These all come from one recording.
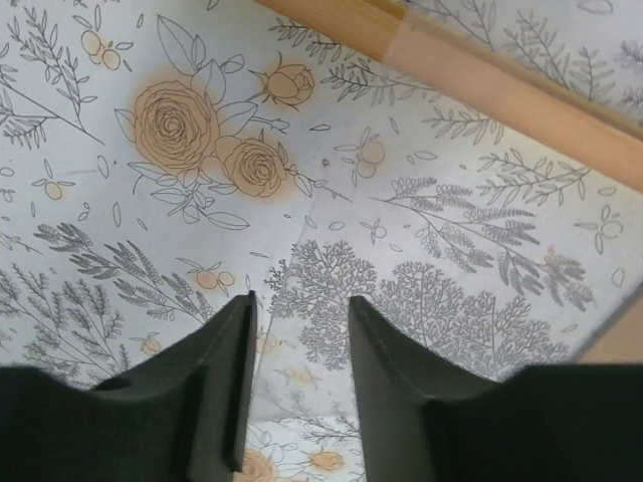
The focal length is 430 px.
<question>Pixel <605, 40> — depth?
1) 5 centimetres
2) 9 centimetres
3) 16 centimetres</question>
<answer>3</answer>
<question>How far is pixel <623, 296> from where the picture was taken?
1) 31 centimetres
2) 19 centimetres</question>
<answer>2</answer>
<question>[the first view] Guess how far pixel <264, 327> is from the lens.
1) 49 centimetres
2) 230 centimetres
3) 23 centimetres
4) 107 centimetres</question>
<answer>3</answer>
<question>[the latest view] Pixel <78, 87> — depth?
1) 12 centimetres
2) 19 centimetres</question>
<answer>2</answer>
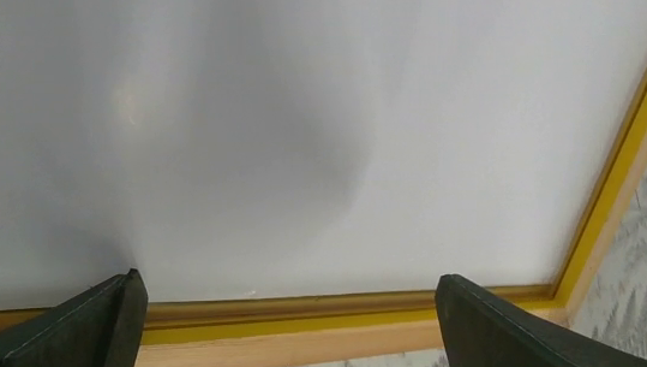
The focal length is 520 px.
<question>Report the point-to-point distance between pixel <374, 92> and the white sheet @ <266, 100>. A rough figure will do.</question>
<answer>4 centimetres.</answer>
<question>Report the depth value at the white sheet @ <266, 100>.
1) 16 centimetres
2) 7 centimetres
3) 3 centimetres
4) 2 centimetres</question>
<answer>1</answer>
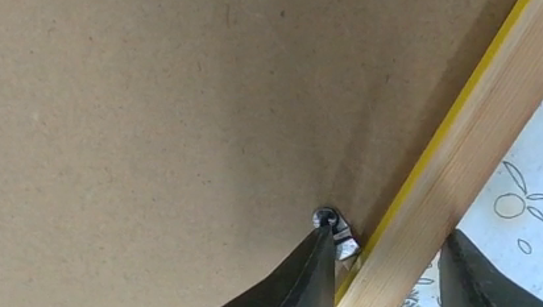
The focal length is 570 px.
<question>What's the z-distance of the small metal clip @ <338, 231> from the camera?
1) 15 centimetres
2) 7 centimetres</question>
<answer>1</answer>
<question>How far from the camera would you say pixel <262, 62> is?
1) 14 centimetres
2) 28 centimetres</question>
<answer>1</answer>
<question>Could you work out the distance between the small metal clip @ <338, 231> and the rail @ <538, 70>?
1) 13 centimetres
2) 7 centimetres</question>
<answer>2</answer>
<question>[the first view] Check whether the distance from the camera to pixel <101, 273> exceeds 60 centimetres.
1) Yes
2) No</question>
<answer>2</answer>
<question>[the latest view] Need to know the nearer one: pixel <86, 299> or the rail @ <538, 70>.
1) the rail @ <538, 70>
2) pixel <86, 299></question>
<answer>1</answer>
